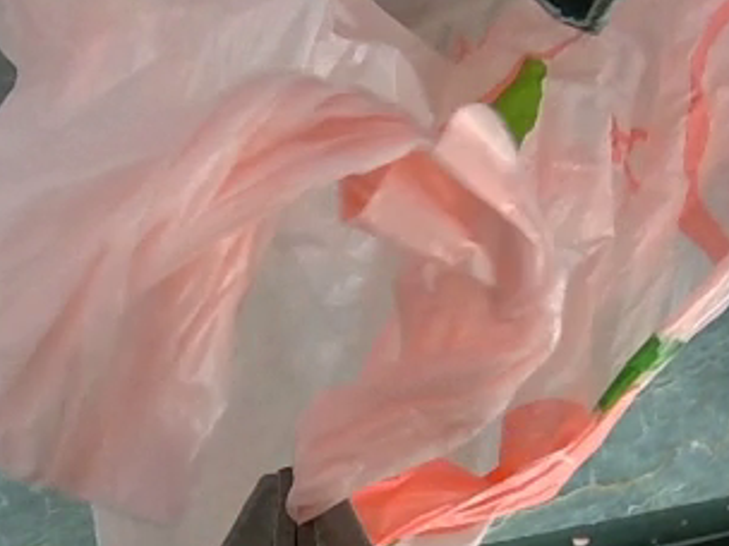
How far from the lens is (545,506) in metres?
0.381

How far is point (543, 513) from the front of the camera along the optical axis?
15.03 inches

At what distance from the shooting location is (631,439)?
0.395 meters

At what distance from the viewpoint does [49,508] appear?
0.278 m

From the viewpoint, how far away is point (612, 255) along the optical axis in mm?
209

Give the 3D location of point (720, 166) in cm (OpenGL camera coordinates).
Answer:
(7.6, 2.2, -20.9)

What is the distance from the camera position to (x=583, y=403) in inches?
7.60

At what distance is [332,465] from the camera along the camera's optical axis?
0.439 ft

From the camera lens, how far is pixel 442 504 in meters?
0.174

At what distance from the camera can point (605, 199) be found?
21.2 centimetres
